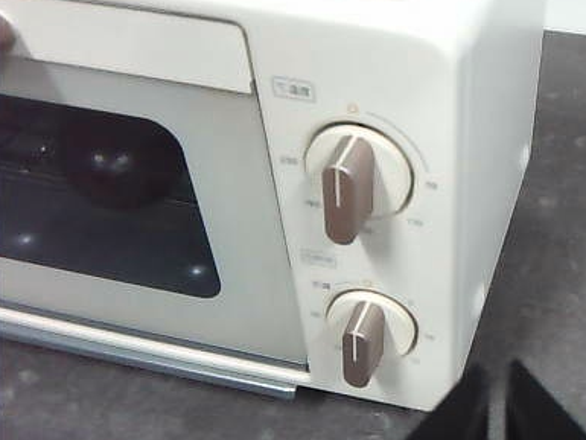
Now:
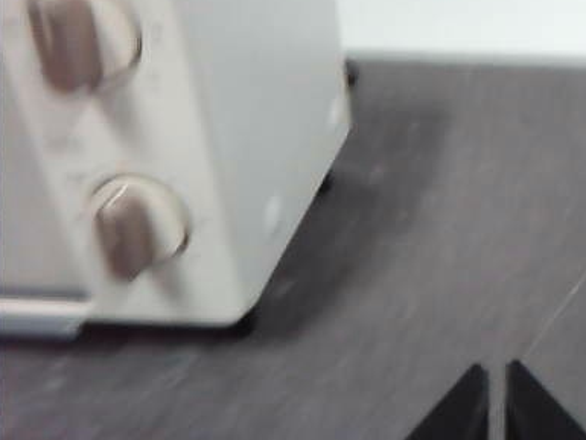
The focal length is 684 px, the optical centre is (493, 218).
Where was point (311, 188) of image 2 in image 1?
[498, 248]
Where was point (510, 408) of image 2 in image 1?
on the gripper
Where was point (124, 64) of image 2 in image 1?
[393, 209]
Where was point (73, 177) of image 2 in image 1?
[320, 284]
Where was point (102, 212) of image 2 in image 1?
[350, 332]
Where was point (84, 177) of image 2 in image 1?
[329, 285]
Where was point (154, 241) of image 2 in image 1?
[384, 349]
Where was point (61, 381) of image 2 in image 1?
[273, 430]
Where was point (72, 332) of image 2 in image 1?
[290, 395]
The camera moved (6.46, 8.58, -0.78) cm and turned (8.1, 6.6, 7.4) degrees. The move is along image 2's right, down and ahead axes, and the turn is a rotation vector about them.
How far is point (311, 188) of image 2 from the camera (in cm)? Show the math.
Match in image 1: (498, 248)
Lens distortion: small
With the camera's turn undone = (498, 248) rotated by (-8.1, -6.6, -7.4) degrees = (429, 351)
Disparity in y = 351 - 188 = 163 px
Pixels from centre = 351 - 218 = 133 px
Depth = (focal length × move down - pixels from centre × move ahead) / disparity = (684 × 8.58 - 133 × (-0.78)) / 163 = (5868.72 - (-103.74)) / 163 = 5972.46 / 163 = 36.6 cm
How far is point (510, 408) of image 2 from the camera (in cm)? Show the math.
Match in image 1: it moves with the camera, so can't triangulate
Estimated depth ≈ 10.1 cm
